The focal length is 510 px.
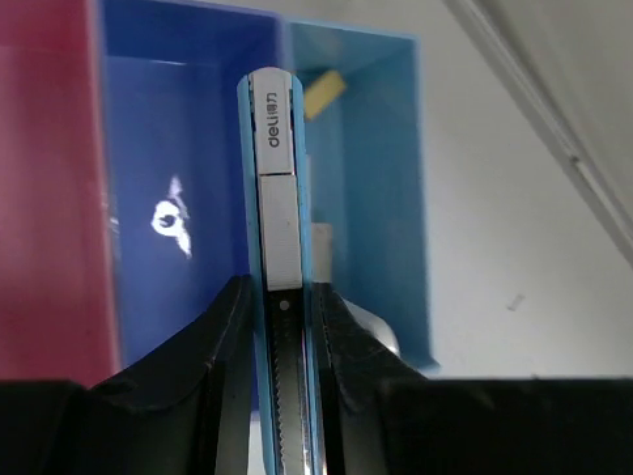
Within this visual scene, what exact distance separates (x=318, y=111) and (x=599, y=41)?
0.226 meters

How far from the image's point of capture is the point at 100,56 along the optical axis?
176mm

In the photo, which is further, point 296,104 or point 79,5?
point 79,5

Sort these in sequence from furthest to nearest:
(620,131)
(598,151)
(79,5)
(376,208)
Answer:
(598,151), (620,131), (376,208), (79,5)

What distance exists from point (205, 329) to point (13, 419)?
0.071 meters

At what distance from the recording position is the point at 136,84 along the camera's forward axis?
248 mm

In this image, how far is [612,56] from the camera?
37.3 cm

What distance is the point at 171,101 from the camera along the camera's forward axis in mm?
256

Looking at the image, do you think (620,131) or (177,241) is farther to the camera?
(620,131)

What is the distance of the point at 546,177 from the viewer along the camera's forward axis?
0.415m

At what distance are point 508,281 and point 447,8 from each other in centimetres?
20.5

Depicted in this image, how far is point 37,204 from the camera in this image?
22.6 cm

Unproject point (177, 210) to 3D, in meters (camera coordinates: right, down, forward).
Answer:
(-0.071, -0.014, 0.258)

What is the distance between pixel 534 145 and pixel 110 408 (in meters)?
0.421

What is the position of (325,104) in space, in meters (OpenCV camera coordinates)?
(0.004, -0.072, 0.277)

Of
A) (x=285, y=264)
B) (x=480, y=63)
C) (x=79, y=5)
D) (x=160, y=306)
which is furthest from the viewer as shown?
(x=480, y=63)

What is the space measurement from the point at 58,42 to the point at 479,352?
327 mm

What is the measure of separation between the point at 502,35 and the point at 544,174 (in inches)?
4.48

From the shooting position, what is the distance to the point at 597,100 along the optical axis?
0.414m

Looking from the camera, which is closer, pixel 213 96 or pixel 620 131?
pixel 213 96

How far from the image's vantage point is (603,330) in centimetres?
45.7

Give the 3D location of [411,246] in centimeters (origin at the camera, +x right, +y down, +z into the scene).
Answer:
(4.8, 0.5, 26.2)

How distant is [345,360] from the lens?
0.282 ft
